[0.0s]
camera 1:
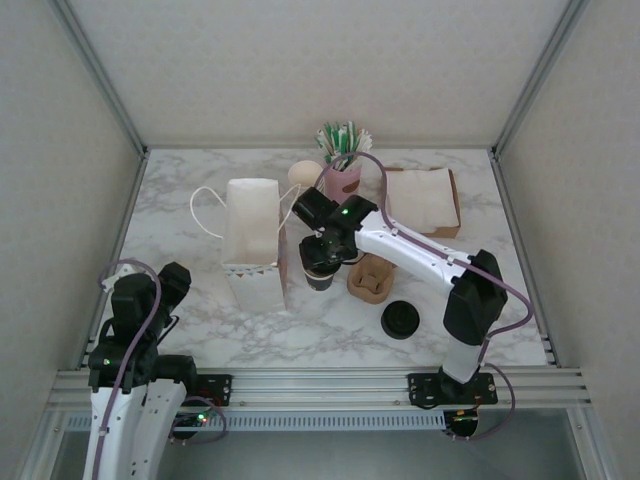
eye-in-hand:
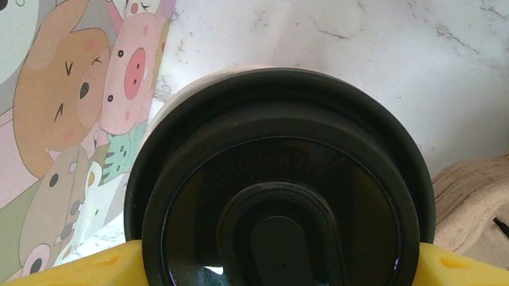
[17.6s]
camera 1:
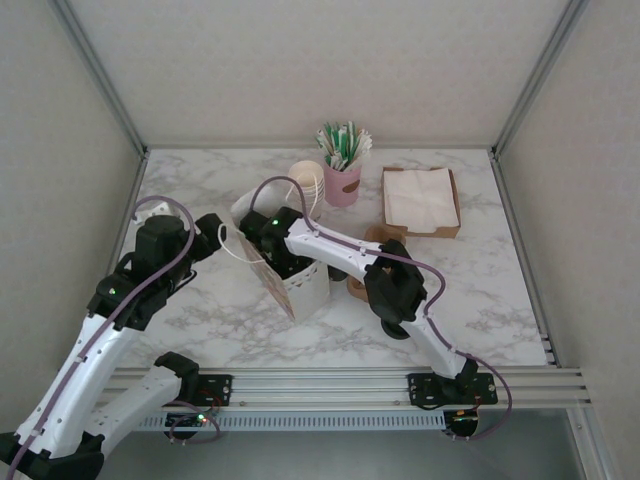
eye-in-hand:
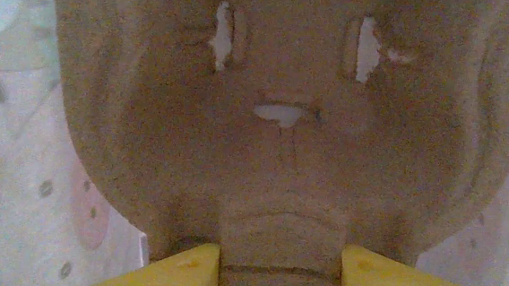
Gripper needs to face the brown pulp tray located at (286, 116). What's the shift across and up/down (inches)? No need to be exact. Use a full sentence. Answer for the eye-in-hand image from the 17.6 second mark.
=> Depth aside, aligning with the brown pulp tray located at (286, 116) needs a move of 0 inches to the right and 1 inch up.
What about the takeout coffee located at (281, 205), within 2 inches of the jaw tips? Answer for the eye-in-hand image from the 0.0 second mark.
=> yes
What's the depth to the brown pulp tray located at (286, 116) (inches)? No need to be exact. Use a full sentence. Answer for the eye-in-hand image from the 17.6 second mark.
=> The camera depth at the brown pulp tray located at (286, 116) is 5 inches.
